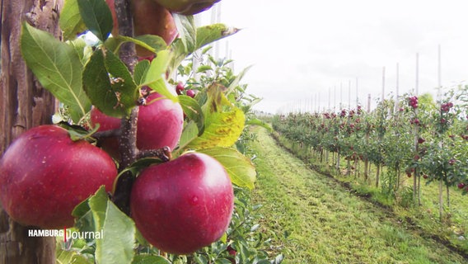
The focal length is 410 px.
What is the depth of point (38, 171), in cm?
28.2
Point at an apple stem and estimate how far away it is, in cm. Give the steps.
Position in the image: (157, 153)
Edge pixels: (138, 153), (171, 153)
Size in pixels = 171 − 138 = 33 px
Real size ≈ 2.7 cm
Depth = focal length × real size ÷ size in pixels = 410 × 2.7 ÷ 33 = 33.5 cm
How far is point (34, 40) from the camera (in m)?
0.288
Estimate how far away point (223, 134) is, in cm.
35.9
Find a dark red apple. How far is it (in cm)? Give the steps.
Position in the image: (183, 203)
Edge pixels: (138, 227), (229, 179)
Size in pixels = √((229 − 138)² + (227 − 179)²) = 103 px
Real size ≈ 7.7 cm
Depth = focal length × real size ÷ size in pixels = 410 × 7.7 ÷ 103 = 30.7 cm
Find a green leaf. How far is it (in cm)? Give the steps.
Position in the image: (55, 68)
Edge pixels: (25, 23), (86, 113)
Size in pixels = √((86 − 25)² + (113 − 23)²) = 109 px
Real size ≈ 8.0 cm
Depth = focal length × real size ÷ size in pixels = 410 × 8.0 ÷ 109 = 30.1 cm
